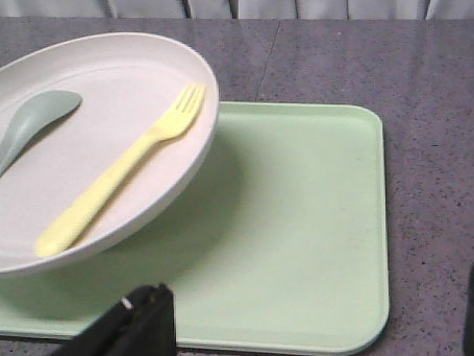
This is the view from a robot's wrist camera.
Prompt: Relative to the TCP, is the fork at pixel [123, 172] off to the right?
Response: no

Prompt: In the approach direction, what's the distance between the fingertips and the fork at pixel [123, 172] in cm?
Response: In the gripper's forward direction, the gap from the tips to the fork at pixel [123, 172] measures 25.8 centimetres.

